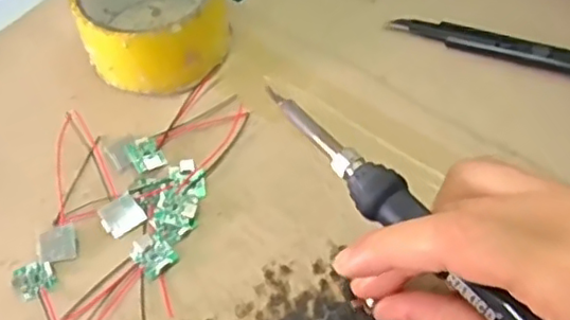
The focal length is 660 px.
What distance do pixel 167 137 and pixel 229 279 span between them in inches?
3.61

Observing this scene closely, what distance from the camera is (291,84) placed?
387 millimetres

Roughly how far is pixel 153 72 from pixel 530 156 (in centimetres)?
20.9

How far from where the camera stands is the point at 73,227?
0.329m

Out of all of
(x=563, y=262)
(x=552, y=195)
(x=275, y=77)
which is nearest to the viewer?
(x=563, y=262)

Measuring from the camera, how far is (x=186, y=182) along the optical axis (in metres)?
0.344

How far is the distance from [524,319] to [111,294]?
0.601ft

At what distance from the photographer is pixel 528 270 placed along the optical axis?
0.756 feet

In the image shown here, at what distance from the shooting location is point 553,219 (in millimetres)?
244

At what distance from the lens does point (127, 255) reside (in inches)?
12.77

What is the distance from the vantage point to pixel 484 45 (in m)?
0.394

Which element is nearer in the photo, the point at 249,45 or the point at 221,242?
the point at 221,242

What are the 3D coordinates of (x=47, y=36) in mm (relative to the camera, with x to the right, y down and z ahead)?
(-147, -77, 405)

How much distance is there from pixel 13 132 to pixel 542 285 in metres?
0.285

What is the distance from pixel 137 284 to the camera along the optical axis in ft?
1.037

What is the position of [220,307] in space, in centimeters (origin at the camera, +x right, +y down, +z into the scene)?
(-3.0, 6.9, 30.9)

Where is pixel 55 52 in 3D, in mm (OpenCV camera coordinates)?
(-140, -66, 400)

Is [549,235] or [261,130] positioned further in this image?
[261,130]

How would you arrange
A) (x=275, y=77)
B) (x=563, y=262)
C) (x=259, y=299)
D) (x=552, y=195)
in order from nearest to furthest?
(x=563, y=262) → (x=552, y=195) → (x=259, y=299) → (x=275, y=77)

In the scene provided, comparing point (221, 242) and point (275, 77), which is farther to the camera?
point (275, 77)

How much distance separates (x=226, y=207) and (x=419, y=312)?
4.38 inches

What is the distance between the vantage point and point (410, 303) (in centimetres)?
28.6
